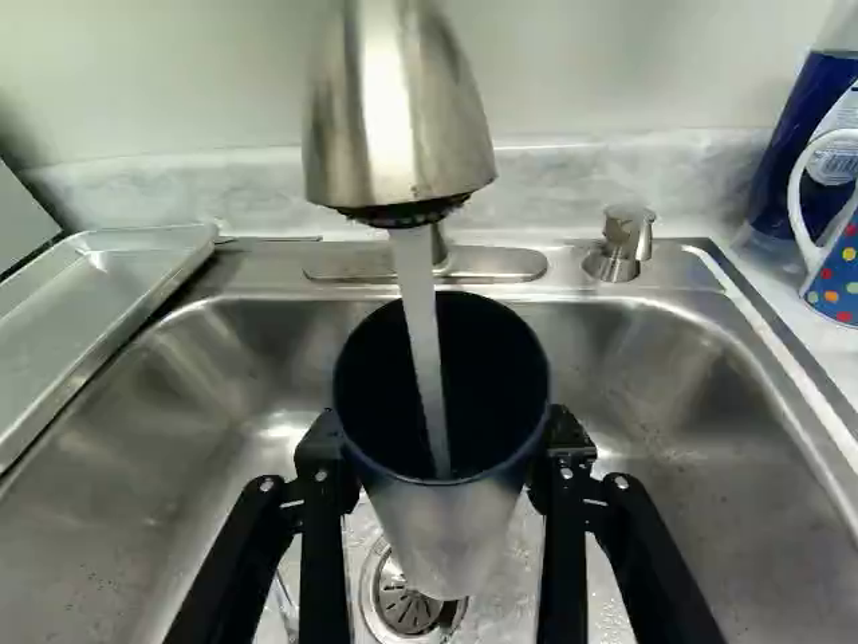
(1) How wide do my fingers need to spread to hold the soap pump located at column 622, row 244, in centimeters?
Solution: 4.4 cm
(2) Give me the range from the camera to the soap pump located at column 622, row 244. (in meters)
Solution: 0.289 m
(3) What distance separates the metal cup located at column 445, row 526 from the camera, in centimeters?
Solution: 10.9 cm
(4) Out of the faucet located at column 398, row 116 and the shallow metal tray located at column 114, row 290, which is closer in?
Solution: the faucet
